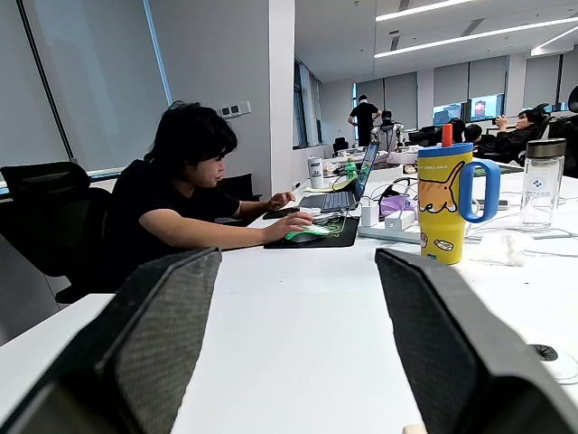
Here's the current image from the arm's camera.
From the camera, how far is the yellow cup at pixel column 446, row 169 (millimetres)? Return JSON. -> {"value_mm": 448}
Tell me the actual length of the yellow cup at pixel column 446, row 169. (in millimetres) Return JSON. -> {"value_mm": 208}
